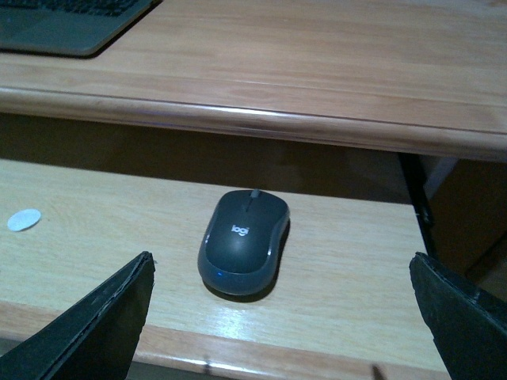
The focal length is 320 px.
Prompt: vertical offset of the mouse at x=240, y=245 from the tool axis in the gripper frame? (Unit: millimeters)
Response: Down: 63mm

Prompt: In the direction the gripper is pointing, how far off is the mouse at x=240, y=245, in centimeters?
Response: 8.6cm

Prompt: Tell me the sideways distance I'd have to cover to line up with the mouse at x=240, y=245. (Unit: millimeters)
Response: Left: 17mm

